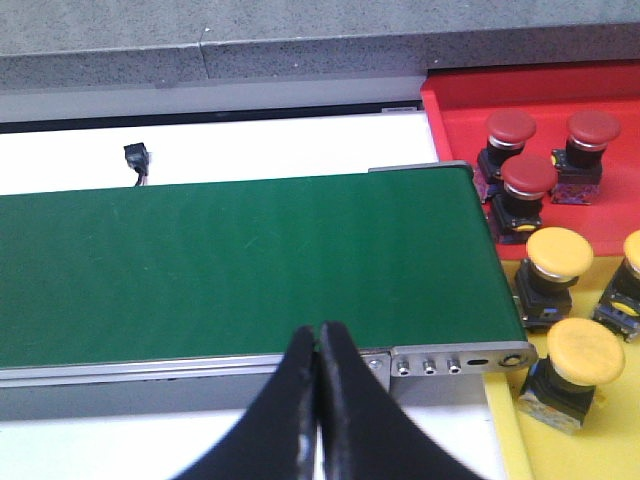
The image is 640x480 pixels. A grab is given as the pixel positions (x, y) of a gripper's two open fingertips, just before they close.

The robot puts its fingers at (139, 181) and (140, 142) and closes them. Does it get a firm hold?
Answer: No

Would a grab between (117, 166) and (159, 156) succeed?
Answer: Yes

